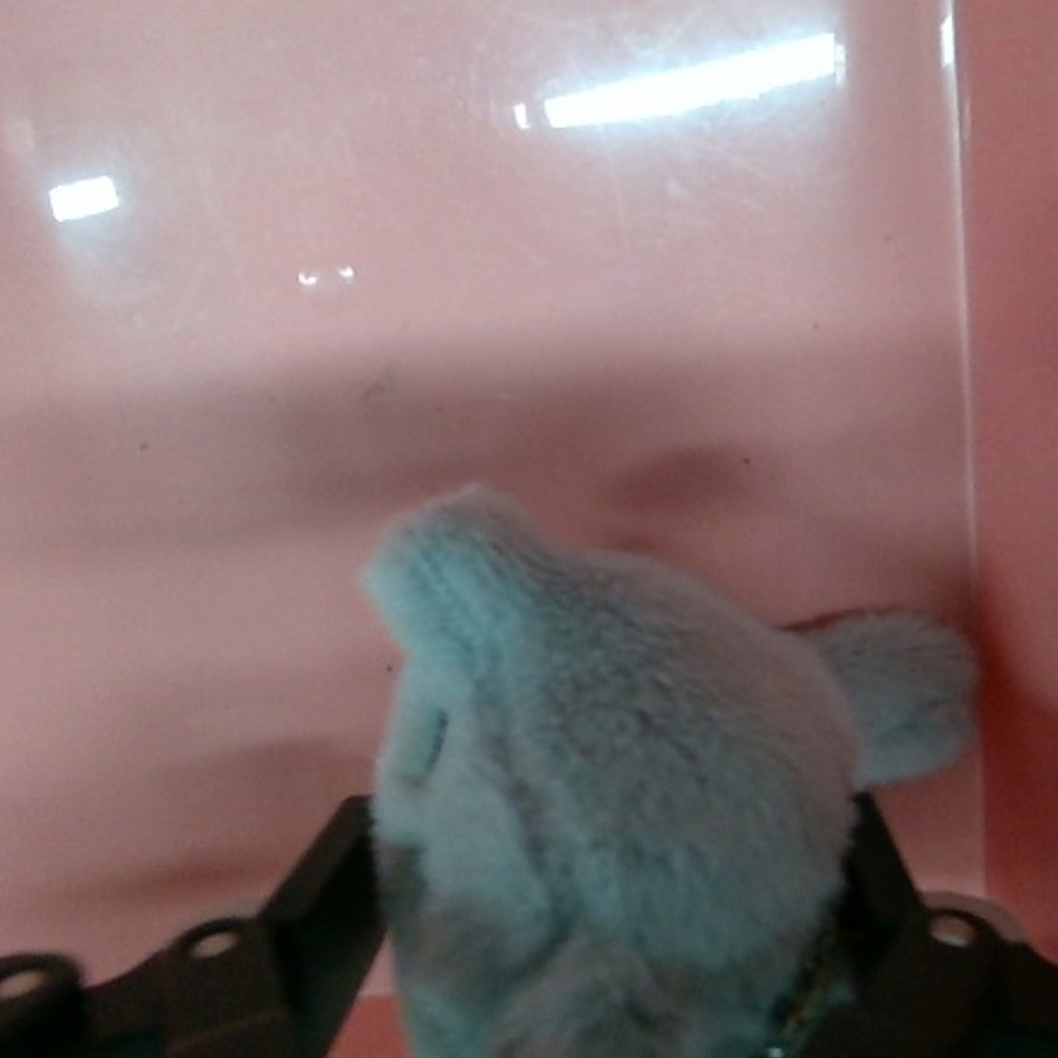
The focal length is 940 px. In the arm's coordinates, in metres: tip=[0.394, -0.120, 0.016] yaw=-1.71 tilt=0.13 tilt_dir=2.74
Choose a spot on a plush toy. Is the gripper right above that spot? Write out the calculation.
Plush toy: at (622, 762)
Going straight down, the gripper lands at: (615, 767)
Error right in the picture ≈ 0.007 m
Error up in the picture ≈ 0.037 m
Picture right, in the arm's axes = (cos(yaw), sin(yaw)) = (cos(-1.71), sin(-1.71)) = (-0.139, -0.990)
Picture up, in the arm's axes = (-sin(yaw), cos(yaw)) = (0.990, -0.139)
Move = error right × picture right + error up × picture up = 0.007 × (-0.139, -0.990) + 0.037 × (0.990, -0.139) = (0.036, -0.012) m
New position = tip + move = (0.394, -0.120) + (0.036, -0.012) = (0.430, -0.132) m
Distance to move = √(0.036² + (-0.012)²) = 0.038 m
Lined up (within 0.02 m)? 0.038 ≥ 0.02, so no
